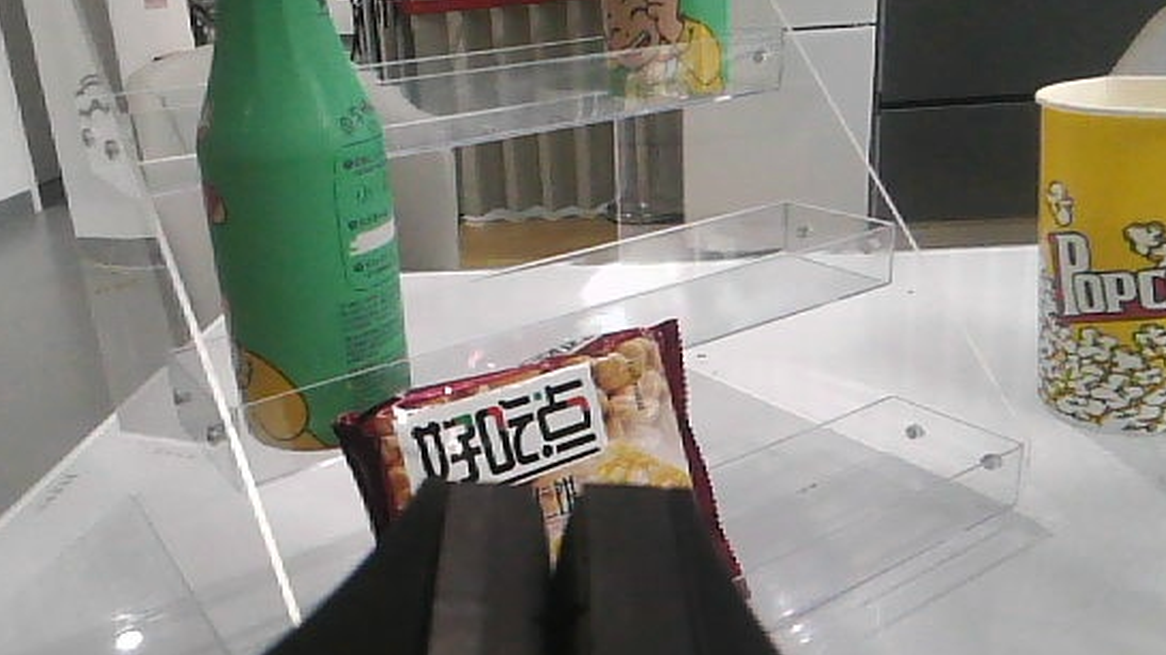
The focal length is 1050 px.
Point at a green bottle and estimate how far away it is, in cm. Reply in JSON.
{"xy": [292, 144], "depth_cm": 35.2}
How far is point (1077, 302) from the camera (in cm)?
56.3
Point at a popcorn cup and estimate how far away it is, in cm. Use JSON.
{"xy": [1139, 292], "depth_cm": 54.1}
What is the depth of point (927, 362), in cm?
68.7
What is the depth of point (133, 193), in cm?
42.8
